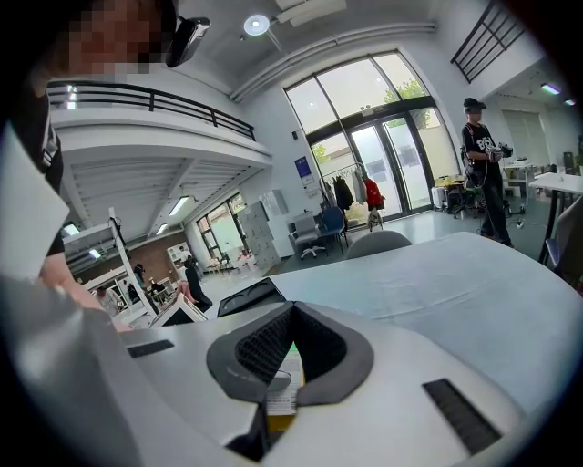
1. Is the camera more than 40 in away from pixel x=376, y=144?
Yes.
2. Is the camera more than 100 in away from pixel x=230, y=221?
Yes.
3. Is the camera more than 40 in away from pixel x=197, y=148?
Yes.
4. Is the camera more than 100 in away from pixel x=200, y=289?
No.
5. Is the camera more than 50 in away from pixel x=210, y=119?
Yes.
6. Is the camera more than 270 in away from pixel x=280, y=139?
No.
